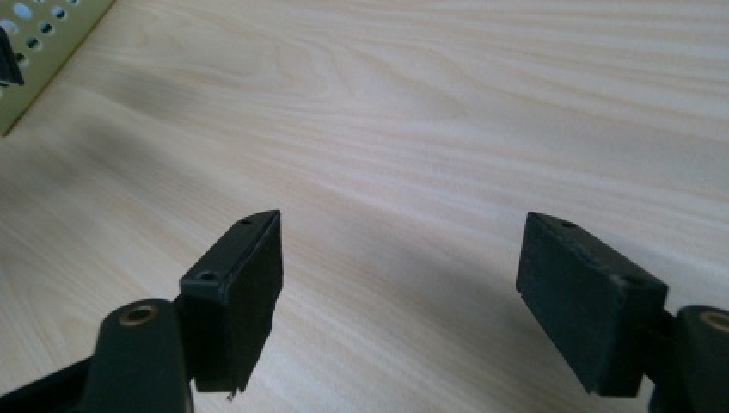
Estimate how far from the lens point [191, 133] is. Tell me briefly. Point [191, 133] sits about 212 millimeters away.
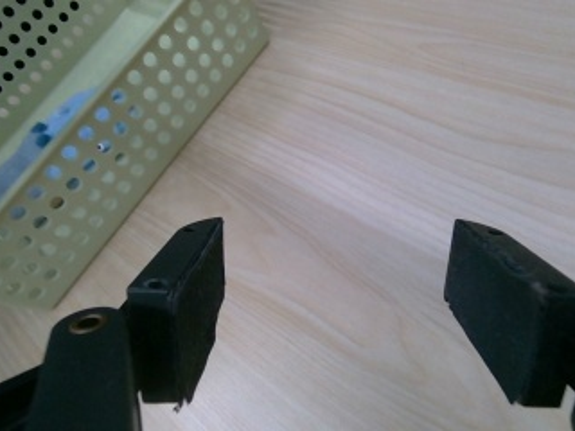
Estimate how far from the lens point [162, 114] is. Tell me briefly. Point [162, 114] sits about 273 millimeters away.
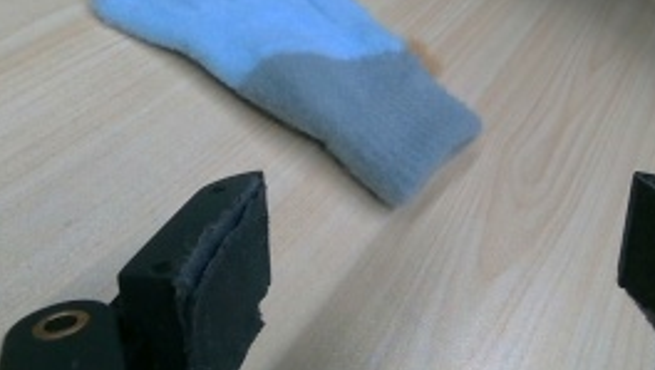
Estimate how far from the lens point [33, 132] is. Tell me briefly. Point [33, 132] sits about 157 millimeters away.
